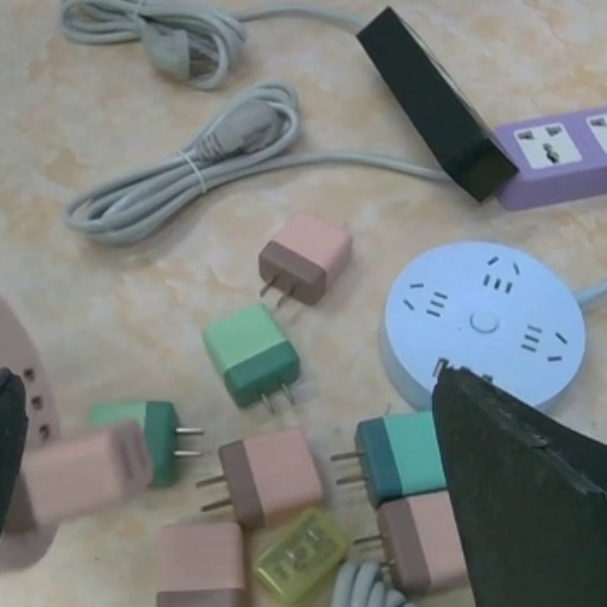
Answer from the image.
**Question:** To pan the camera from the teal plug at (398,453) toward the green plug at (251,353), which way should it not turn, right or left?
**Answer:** right

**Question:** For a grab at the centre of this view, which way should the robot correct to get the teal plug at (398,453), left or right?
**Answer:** right

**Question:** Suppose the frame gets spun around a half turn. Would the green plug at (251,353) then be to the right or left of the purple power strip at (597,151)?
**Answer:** right

